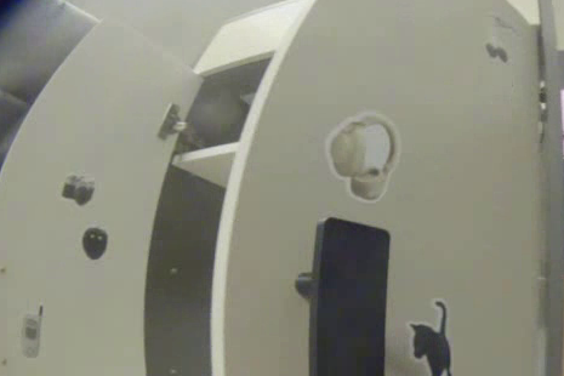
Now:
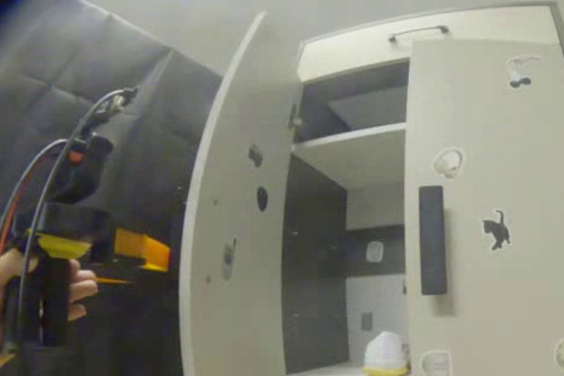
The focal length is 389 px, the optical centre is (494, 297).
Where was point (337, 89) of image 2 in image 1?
[250, 79]
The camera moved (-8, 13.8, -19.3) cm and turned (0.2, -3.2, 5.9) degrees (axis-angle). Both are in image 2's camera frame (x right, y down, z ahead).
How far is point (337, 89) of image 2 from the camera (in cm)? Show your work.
Match in image 1: (250, 79)
Lens distortion: too large to triangulate
Depth by eye ≈ 63.4 cm
